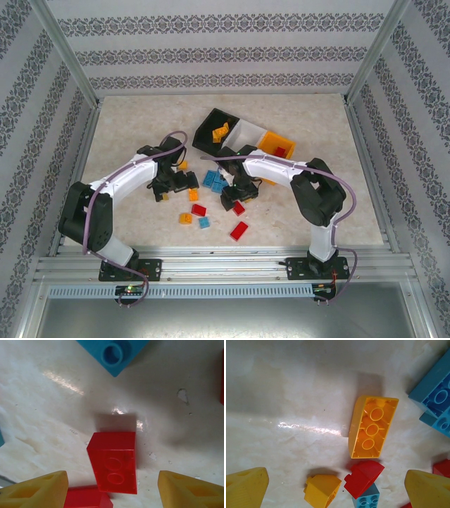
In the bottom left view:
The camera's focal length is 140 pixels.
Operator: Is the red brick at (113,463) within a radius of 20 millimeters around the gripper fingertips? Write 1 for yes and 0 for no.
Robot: 1
